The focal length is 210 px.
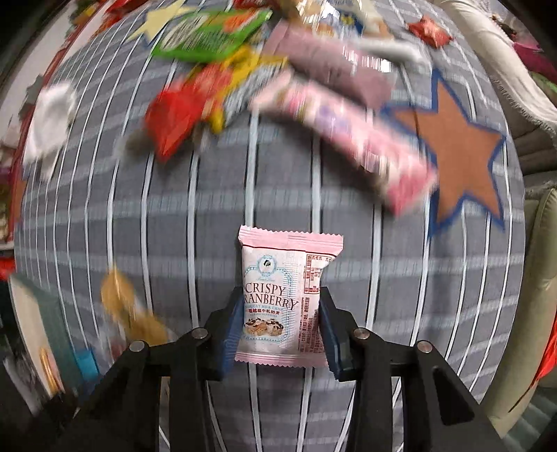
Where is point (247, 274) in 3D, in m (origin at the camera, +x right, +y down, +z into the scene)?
(-0.016, 0.018, 0.106)

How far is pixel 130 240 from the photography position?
120 mm

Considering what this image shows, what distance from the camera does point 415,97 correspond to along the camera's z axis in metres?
0.110

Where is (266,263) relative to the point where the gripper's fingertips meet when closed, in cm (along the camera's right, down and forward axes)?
(-0.7, -2.4, -2.6)

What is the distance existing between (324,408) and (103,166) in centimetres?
24.2

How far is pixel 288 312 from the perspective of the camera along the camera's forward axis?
4.05 inches

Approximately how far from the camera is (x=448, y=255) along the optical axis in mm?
110

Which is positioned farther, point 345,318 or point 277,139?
point 277,139

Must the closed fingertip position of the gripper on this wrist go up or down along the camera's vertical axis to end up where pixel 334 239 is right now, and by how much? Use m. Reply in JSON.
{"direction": "up", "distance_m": 0.035}

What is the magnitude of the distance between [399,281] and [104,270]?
20.1 centimetres

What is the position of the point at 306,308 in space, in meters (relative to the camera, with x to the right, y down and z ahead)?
(0.013, 0.035, 0.102)

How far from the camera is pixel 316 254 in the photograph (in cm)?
10.2

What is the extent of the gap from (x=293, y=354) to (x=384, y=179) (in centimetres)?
10.5

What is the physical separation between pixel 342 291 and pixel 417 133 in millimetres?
116

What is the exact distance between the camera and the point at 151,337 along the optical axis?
0.118 metres

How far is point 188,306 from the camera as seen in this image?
0.383 feet

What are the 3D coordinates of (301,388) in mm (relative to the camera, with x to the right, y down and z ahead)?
(14, 98, 114)

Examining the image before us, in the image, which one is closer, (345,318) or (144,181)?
(345,318)

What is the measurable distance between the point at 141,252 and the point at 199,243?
0.045m

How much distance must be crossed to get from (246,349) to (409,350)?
83 millimetres

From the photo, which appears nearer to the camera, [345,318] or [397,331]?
[345,318]

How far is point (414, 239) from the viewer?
11.2 centimetres

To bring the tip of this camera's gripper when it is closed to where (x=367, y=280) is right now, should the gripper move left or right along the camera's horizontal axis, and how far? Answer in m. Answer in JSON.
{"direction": "right", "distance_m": 0.048}

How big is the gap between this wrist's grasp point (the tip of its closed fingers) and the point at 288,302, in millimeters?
27

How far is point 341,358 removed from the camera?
0.211 feet
